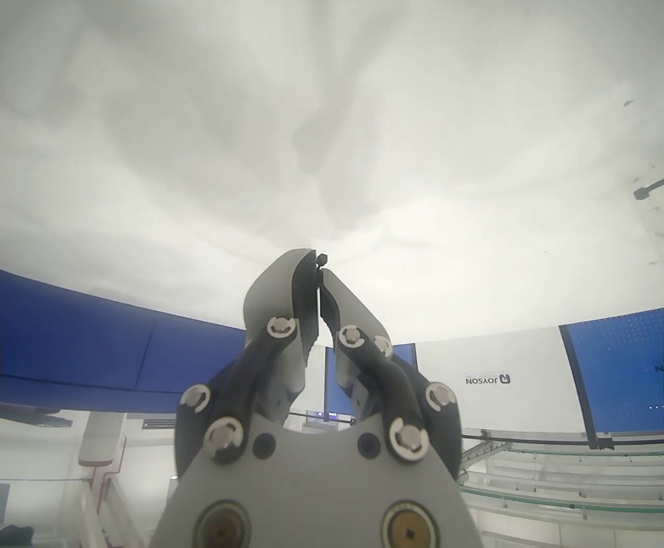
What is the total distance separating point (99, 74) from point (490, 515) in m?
6.236

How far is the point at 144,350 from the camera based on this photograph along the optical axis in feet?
1.217

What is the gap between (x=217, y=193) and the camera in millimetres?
133

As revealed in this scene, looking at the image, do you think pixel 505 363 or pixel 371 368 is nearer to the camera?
pixel 371 368

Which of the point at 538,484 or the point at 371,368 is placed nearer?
the point at 371,368

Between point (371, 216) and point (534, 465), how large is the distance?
5.630 metres

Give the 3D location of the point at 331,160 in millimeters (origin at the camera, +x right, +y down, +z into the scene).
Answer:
(4, -51, 111)

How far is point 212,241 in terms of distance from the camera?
0.589 feet

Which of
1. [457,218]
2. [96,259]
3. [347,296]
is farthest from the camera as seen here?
[96,259]

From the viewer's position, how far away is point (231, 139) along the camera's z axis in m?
0.103

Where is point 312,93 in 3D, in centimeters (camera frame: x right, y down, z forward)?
(-0.4, -6.3, 8.5)

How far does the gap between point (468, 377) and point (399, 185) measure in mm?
3055

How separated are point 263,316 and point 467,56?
0.368 ft

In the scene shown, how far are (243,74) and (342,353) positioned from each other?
10.0cm

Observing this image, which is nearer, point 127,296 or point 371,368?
point 371,368

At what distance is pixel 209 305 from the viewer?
320mm

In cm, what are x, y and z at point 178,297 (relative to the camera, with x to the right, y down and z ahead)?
(-17.4, 2.8, 29.4)

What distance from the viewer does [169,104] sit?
0.089m

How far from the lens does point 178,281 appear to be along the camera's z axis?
0.825 feet

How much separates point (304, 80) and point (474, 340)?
315.8 cm

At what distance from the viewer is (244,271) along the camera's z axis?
22.4 centimetres

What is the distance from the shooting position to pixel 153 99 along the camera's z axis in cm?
8.7

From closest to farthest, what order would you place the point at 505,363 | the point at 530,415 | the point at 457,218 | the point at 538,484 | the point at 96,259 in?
the point at 457,218 → the point at 96,259 → the point at 530,415 → the point at 505,363 → the point at 538,484
